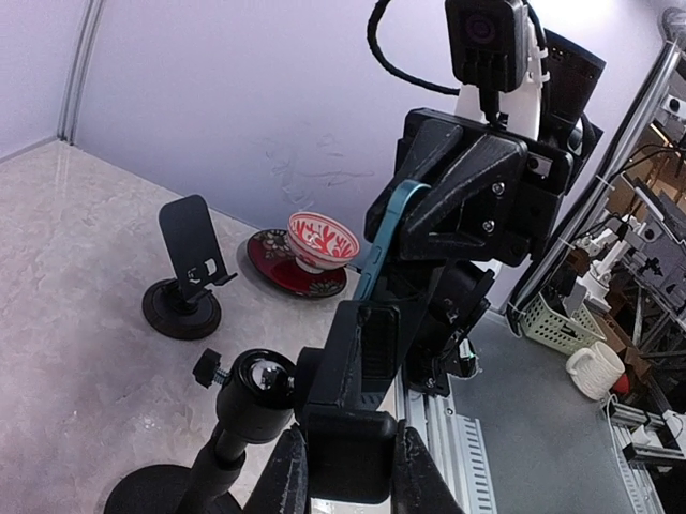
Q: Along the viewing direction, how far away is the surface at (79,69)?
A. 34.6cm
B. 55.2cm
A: B.
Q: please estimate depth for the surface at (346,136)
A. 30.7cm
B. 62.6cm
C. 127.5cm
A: B.
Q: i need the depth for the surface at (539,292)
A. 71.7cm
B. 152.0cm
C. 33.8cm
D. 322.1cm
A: A.
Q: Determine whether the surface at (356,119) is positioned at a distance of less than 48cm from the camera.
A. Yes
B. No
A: B.
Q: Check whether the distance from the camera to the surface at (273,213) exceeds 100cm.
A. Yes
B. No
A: B.
